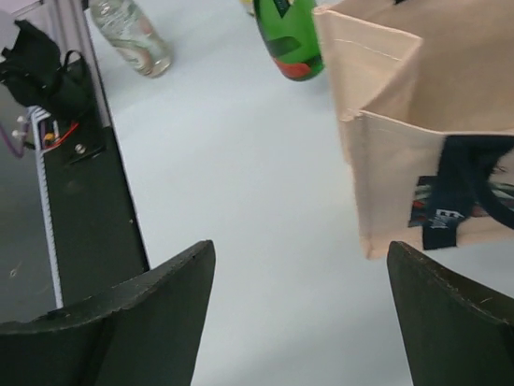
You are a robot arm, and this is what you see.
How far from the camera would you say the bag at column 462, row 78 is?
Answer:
366 mm
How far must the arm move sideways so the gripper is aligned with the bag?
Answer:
right: 161 mm
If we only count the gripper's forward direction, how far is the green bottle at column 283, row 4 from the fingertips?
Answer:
325 mm
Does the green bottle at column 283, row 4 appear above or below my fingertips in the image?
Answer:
above
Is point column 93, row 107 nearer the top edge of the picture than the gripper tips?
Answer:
yes
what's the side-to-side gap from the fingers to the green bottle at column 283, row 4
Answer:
left: 19 mm
